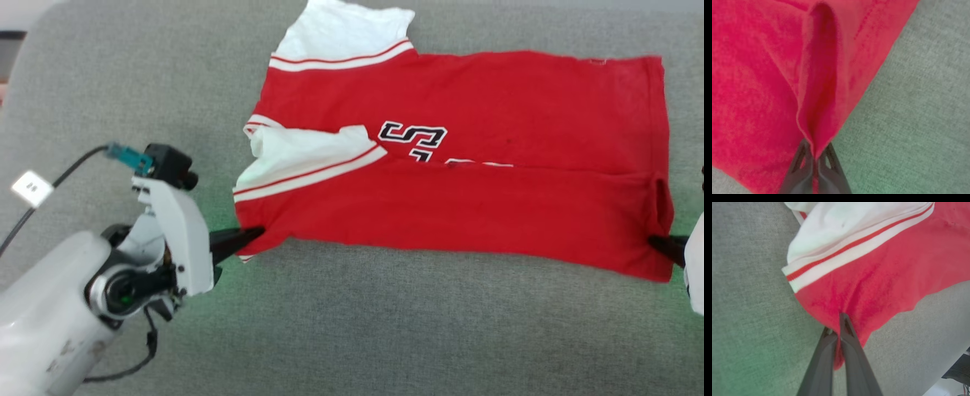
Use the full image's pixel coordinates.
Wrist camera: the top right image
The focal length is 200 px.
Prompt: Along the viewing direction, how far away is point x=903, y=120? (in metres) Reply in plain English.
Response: Point x=903, y=120 sits about 0.105 m away.

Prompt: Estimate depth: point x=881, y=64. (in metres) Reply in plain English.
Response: It's about 0.104 m away.

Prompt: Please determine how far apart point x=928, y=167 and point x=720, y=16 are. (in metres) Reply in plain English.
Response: The distance is about 0.134 m.

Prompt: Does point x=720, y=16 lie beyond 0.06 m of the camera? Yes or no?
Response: yes

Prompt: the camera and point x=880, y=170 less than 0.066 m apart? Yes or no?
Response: no

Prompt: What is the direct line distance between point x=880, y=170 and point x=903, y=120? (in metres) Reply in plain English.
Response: Close to 0.028 m.

